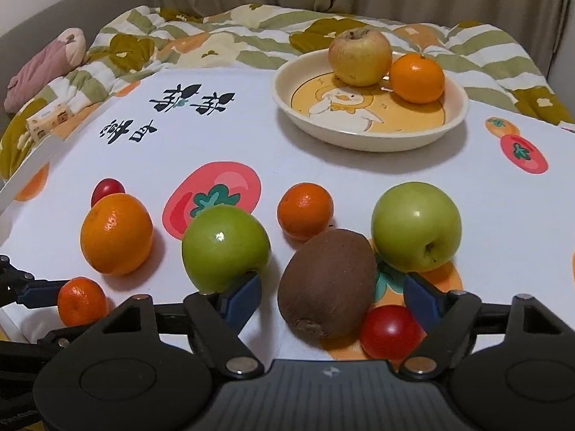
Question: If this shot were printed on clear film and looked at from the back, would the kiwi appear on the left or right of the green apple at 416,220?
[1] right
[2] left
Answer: 1

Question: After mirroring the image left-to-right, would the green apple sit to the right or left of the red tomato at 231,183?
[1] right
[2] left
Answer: 2

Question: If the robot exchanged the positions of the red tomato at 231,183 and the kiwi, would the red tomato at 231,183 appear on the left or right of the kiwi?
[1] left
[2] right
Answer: 2

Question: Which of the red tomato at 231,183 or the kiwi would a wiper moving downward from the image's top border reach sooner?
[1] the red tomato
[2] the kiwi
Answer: 1

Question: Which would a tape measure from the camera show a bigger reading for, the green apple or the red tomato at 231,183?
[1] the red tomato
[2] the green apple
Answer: 1

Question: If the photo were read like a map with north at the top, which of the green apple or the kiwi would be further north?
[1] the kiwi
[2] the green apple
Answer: 2

